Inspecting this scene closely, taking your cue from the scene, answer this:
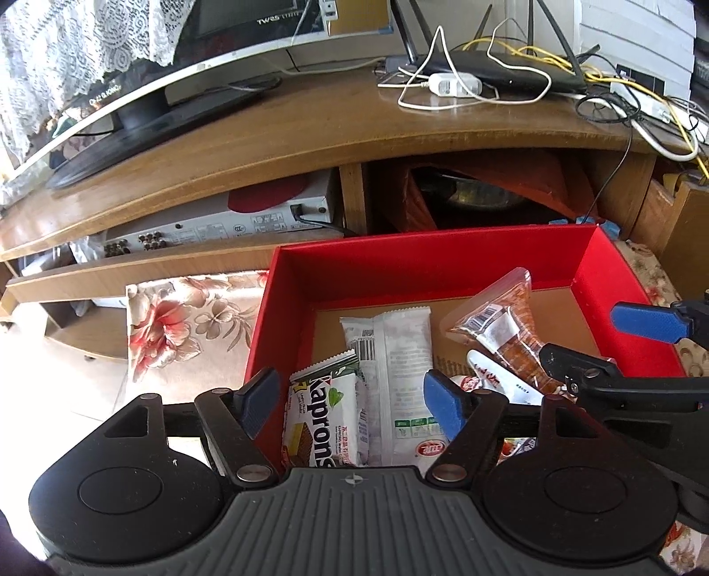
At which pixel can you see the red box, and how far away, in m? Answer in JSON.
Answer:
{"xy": [426, 262], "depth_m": 0.255}

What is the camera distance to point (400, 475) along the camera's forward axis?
0.196 ft

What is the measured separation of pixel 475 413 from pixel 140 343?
33.6 cm

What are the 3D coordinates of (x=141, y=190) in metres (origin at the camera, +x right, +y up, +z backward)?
(-0.197, 0.100, -0.250)

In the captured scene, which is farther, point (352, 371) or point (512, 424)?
point (352, 371)

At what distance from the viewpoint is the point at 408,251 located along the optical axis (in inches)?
9.83

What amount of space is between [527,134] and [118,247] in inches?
18.42

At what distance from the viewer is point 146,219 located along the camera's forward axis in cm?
34.0

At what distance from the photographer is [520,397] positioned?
0.626 ft

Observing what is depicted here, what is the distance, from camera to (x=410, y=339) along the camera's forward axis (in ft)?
0.754

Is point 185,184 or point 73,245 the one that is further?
point 73,245

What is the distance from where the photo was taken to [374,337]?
0.234 m

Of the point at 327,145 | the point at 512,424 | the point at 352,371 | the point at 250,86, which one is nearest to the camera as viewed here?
the point at 512,424

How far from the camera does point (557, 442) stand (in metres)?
0.063

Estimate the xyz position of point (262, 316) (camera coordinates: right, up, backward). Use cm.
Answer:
(-5.8, -1.1, -20.4)

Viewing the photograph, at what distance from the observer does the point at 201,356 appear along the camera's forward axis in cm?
27.0

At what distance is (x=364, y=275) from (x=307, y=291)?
50mm

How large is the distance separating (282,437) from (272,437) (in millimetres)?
12

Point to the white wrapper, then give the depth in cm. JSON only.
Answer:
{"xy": [406, 355], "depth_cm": 22.2}
